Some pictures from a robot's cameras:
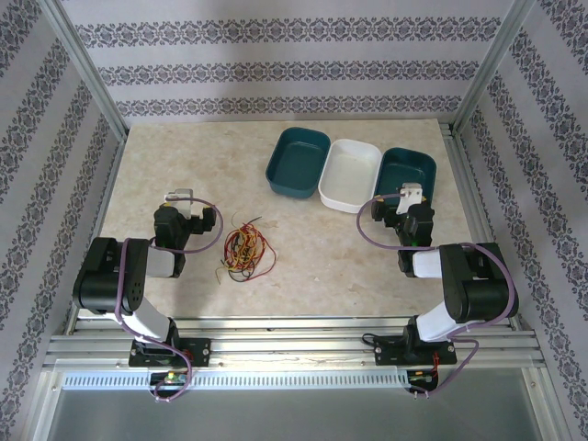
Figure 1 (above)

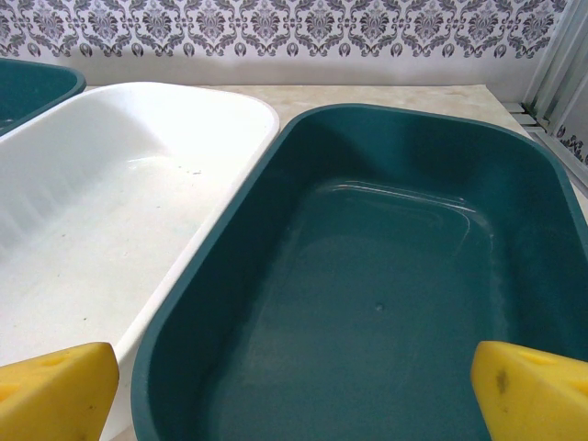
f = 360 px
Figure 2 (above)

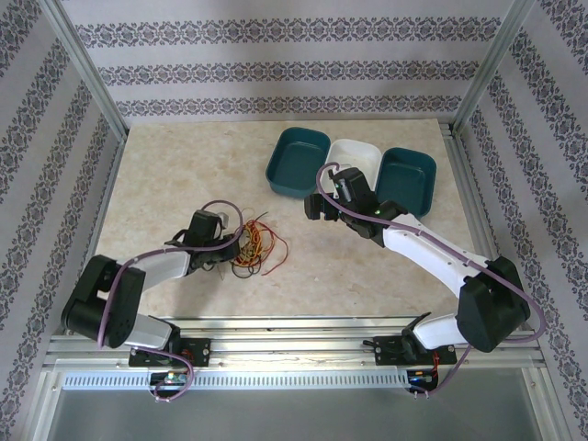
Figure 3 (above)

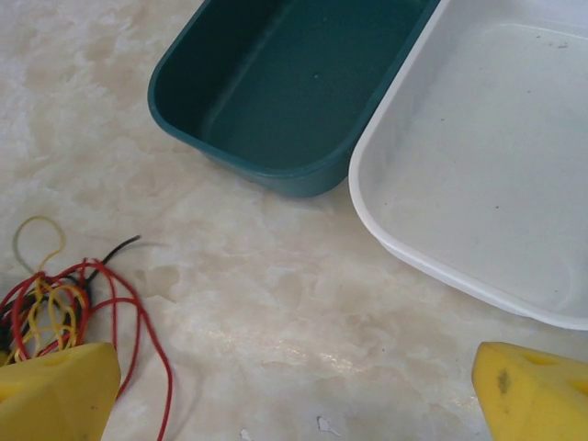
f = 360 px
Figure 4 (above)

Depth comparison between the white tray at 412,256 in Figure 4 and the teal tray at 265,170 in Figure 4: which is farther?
the teal tray

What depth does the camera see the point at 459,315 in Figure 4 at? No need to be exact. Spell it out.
twenty-three centimetres

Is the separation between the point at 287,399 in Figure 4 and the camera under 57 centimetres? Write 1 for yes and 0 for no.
1

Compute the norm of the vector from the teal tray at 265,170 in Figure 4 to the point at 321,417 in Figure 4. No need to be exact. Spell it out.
sixteen centimetres

